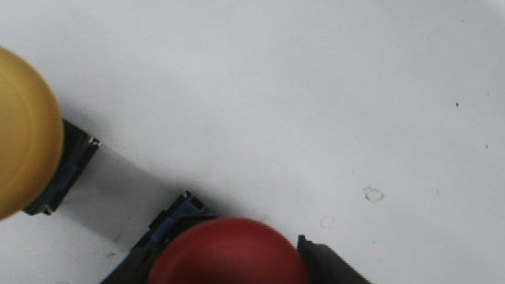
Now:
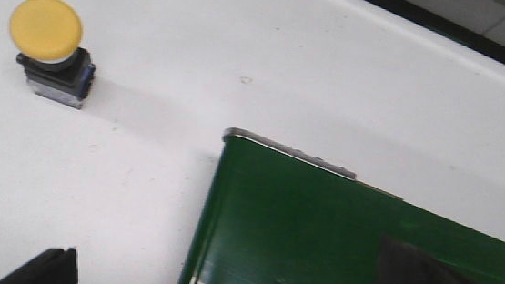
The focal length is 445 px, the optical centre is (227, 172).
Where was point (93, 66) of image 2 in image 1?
[94, 143]
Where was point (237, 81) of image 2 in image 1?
[357, 194]
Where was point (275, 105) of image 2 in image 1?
[411, 252]
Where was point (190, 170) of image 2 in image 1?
out of view
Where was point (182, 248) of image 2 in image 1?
out of view
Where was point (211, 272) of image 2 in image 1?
out of view
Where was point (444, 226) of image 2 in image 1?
out of view
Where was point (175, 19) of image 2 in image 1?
[276, 47]
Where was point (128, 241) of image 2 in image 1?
out of view
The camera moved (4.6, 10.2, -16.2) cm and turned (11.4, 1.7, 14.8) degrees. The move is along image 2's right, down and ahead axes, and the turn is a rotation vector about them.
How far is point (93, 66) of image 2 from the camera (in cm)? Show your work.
Same point in image 1: (94, 143)
Lens distortion: small
With the camera's turn undone = (94, 143) rotated by (-11.4, -1.7, -14.8) degrees = (86, 269)
Shift in y = 269 − 66 = 203 px
Pixels from centre = 269 − 172 = 97 px
Depth = (focal length × move down − pixels from centre × move ahead) ÷ shift = (445 × 10.2 − 97 × (-16.2)) ÷ 203 = (4539 − (-1571.4)) ÷ 203 = 6110.4 ÷ 203 = 30.1 cm
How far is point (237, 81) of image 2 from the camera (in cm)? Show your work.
Same point in image 1: (357, 194)
Lens distortion: small
With the camera's turn undone = (357, 194) rotated by (-11.4, -1.7, -14.8) degrees = (358, 250)
Shift in y = 250 − 81 = 169 px
Pixels from centre = 250 − 172 = 78 px
Depth = (focal length × move down − pixels from centre × move ahead) ÷ shift = (445 × 10.2 − 78 × (-16.2)) ÷ 169 = (4539 − (-1263.6)) ÷ 169 = 5802.6 ÷ 169 = 34.3 cm
